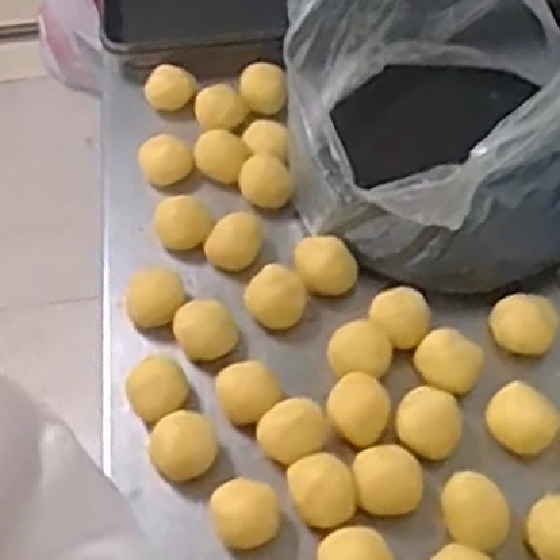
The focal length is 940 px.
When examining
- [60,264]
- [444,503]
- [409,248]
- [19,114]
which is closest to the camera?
[444,503]

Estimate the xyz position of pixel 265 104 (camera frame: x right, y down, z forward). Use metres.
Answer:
(-0.012, -0.150, 0.796)

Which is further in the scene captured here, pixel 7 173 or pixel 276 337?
pixel 7 173

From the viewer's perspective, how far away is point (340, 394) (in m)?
0.638

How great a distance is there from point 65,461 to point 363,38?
1.693ft

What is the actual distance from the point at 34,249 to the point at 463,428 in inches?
47.50

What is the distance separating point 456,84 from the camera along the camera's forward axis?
0.753 meters

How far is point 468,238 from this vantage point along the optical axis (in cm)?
67.6

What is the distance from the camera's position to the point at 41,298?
168.5 centimetres

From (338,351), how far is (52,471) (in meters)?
0.342

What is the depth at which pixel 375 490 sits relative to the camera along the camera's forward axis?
1.948 feet

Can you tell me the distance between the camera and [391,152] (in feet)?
2.440

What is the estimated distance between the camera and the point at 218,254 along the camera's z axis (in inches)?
28.43

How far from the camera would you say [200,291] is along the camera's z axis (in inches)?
27.73

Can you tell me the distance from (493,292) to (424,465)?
5.52 inches

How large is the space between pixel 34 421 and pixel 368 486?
308 mm

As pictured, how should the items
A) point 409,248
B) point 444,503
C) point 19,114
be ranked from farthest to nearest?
point 19,114
point 409,248
point 444,503

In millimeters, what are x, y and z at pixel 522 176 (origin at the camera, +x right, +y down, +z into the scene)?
(175, -76, 694)

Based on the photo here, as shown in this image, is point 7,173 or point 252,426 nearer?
point 252,426

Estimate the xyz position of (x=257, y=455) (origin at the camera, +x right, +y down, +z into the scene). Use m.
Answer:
(-0.015, 0.114, 0.636)

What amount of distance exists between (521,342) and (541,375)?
2.6 cm

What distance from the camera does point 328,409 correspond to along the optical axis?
63.8cm

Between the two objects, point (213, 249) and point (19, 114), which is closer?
point (213, 249)
